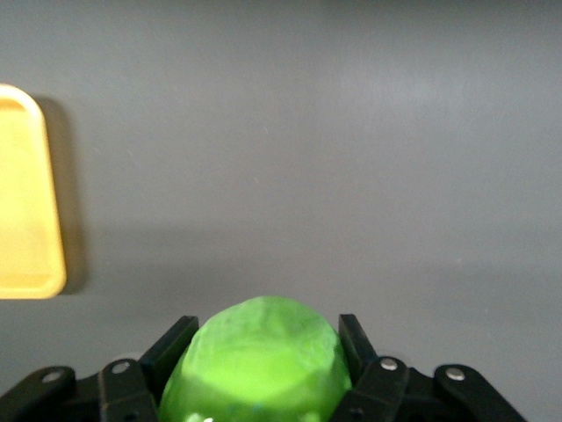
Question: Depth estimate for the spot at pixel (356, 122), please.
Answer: The spot at pixel (356, 122) sits about 42.1 cm away.

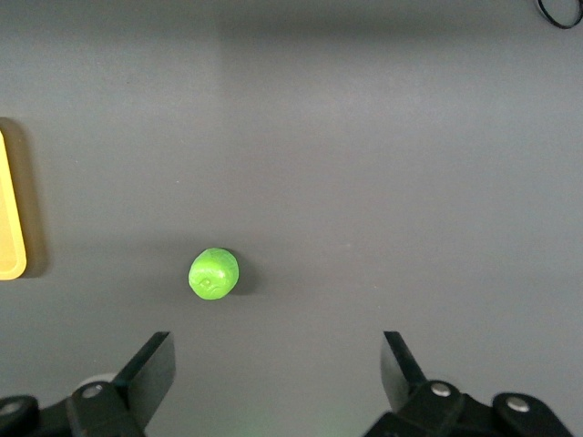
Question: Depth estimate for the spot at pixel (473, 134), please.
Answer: The spot at pixel (473, 134) sits about 53.5 cm away.

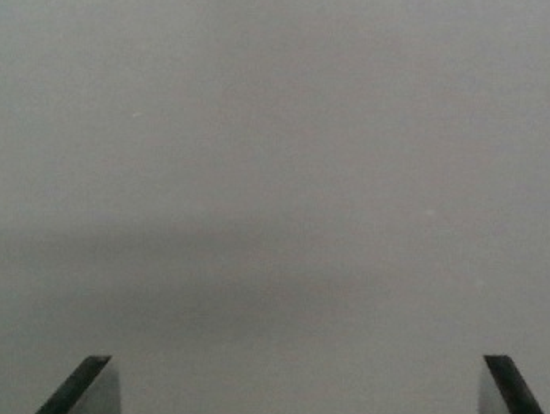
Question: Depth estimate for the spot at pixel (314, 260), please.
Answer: The spot at pixel (314, 260) sits about 60.0 cm away.

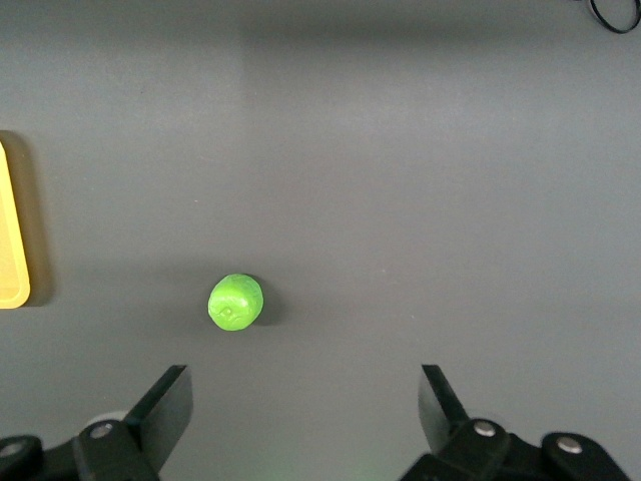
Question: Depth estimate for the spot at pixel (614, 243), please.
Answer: The spot at pixel (614, 243) sits about 56.2 cm away.

